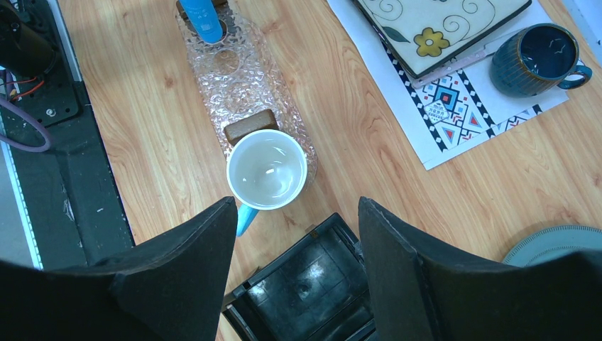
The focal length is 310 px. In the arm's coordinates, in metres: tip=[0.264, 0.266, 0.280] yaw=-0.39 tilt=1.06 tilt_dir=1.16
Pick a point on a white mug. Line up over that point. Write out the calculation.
White mug: at (266, 168)
Where the gripper would land: (289, 218)
Gap right in the picture ≈ -0.027 m
Gap up in the picture ≈ 0.058 m
Picture right, in the arm's axes = (cos(yaw), sin(yaw)) = (cos(-0.39), sin(-0.39)) = (0.925, -0.380)
Picture up, in the arm's axes = (-sin(yaw), cos(yaw)) = (0.380, 0.925)
Move = gap right × picture right + gap up × picture up = -0.027 × (0.925, -0.380) + 0.058 × (0.380, 0.925) = (-0.003, 0.064) m
Target = tip + move = (0.264, 0.266) + (-0.003, 0.064) = (0.261, 0.330) m
Length of the move = √((-0.003)² + 0.064²) = 0.064 m
Lined up before moving (within 0.02 m)? 0.064 ≥ 0.02, so no
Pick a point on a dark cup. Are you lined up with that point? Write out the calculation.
Dark cup: at (536, 58)
Where the gripper would land: (289, 218)
Gap right in the picture ≈ 0.334 m
Gap up in the picture ≈ 0.209 m
Picture right, in the arm's axes = (cos(yaw), sin(yaw)) = (cos(-0.39), sin(-0.39)) = (0.925, -0.380)
Picture up, in the arm's axes = (-sin(yaw), cos(yaw)) = (0.380, 0.925)
Move = gap right × picture right + gap up × picture up = 0.334 × (0.925, -0.380) + 0.209 × (0.380, 0.925) = (0.388, 0.066) m
Target = tip + move = (0.264, 0.266) + (0.388, 0.066) = (0.652, 0.332) m
Length of the move = √(0.388² + 0.066²) = 0.394 m
Lined up (within 0.02 m)? 0.394 ≥ 0.02, so no
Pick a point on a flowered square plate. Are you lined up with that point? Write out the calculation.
Flowered square plate: at (427, 28)
Where the gripper would land: (289, 218)
Gap right in the picture ≈ 0.199 m
Gap up in the picture ≈ 0.266 m
Picture right, in the arm's axes = (cos(yaw), sin(yaw)) = (cos(-0.39), sin(-0.39)) = (0.925, -0.380)
Picture up, in the arm's axes = (-sin(yaw), cos(yaw)) = (0.380, 0.925)
Move = gap right × picture right + gap up × picture up = 0.199 × (0.925, -0.380) + 0.266 × (0.380, 0.925) = (0.285, 0.170) m
Target = tip + move = (0.264, 0.266) + (0.285, 0.170) = (0.549, 0.436) m
Length of the move = √(0.285² + 0.170²) = 0.332 m
Lined up (within 0.02 m)? 0.332 ≥ 0.02, so no
